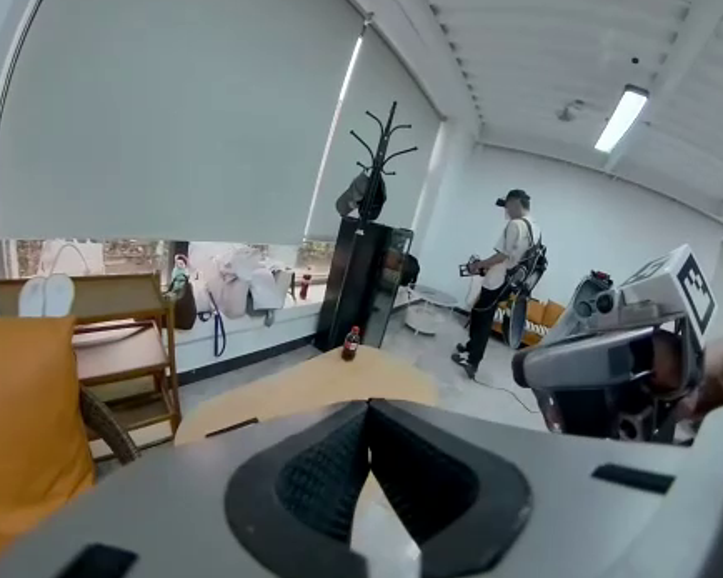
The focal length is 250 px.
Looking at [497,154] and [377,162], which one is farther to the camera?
[497,154]

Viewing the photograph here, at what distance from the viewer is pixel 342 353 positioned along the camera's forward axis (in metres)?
1.126

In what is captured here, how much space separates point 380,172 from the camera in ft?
4.431

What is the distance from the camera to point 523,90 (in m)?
1.938

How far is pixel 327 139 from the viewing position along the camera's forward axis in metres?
1.560

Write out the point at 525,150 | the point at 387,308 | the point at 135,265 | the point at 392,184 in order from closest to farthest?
1. the point at 135,265
2. the point at 387,308
3. the point at 392,184
4. the point at 525,150

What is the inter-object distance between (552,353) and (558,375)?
0.014 m

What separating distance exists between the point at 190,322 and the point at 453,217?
3632mm

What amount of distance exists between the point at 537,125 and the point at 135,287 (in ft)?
13.641

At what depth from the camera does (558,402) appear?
0.489ft

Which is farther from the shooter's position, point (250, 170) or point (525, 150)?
point (525, 150)

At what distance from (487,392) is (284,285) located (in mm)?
1825

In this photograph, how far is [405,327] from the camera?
2776mm

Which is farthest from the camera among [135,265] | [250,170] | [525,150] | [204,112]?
[525,150]

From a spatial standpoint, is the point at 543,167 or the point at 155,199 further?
the point at 543,167

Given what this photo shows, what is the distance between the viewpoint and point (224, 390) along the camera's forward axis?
49.73 inches

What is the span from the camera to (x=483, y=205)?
135.00 inches

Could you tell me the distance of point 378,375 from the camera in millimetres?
1071

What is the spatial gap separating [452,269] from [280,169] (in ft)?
9.904

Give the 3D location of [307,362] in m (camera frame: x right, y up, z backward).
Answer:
(-0.226, -0.309, -1.027)

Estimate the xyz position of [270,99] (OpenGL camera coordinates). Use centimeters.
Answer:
(-51.1, 105.1, -113.7)

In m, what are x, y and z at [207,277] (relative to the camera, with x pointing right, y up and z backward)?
(-0.837, 0.055, -1.245)

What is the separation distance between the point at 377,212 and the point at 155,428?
1563mm
